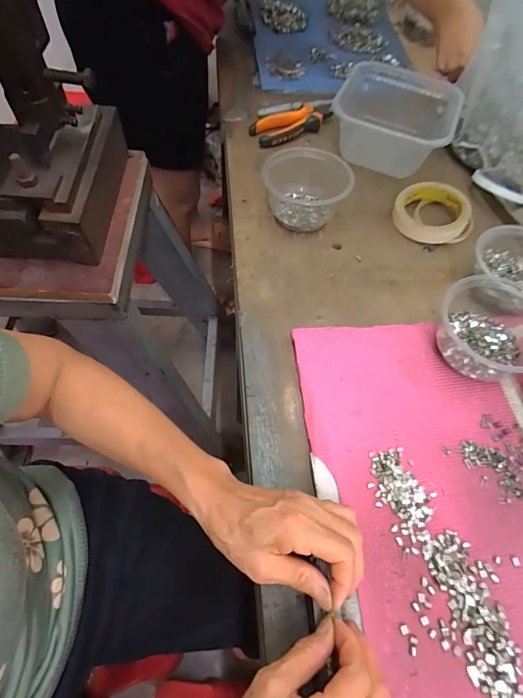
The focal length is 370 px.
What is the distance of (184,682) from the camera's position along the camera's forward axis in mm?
804

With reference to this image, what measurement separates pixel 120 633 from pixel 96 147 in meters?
0.598

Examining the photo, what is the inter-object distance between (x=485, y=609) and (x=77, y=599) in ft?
1.223

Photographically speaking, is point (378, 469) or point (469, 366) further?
point (469, 366)

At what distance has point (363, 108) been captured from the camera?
605mm

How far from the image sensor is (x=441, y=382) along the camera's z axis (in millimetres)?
402

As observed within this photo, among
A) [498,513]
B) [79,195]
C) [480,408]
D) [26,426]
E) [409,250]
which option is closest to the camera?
[498,513]

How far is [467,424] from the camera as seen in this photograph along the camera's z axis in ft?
1.249

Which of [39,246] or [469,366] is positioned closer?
[469,366]

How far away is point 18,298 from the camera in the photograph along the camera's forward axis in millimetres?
487

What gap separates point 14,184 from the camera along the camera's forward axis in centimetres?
42.0

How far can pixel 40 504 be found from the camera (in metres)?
0.387

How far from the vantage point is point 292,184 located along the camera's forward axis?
20.09 inches

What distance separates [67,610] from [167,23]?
804 mm

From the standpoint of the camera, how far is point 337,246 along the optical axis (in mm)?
500

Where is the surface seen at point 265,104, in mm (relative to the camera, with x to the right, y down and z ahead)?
(6, -409, 620)

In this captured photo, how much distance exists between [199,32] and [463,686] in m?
0.902

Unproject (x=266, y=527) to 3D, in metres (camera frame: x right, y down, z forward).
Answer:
(0.003, 0.131, 0.271)

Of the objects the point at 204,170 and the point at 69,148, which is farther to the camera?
the point at 204,170

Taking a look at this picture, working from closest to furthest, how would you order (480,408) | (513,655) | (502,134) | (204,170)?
(513,655), (480,408), (502,134), (204,170)

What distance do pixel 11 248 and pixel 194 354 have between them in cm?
67.8

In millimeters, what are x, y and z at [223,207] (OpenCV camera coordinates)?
(-142, -528, 1382)

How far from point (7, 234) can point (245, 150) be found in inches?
13.91
